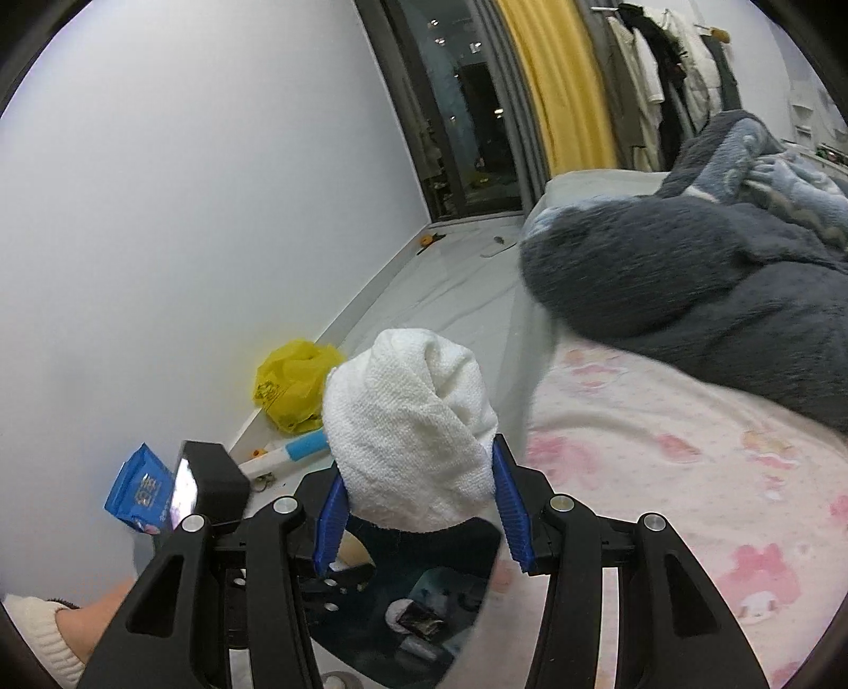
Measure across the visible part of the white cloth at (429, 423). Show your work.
True size ~ 5.5 cm
Opposite edges: (334, 456), (489, 404)
Size in the image = sqrt((489 - 334)**2 + (456 - 404)**2) = 163 px
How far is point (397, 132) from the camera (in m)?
1.82
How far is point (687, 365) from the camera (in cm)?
18.3
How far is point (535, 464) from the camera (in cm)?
20.9
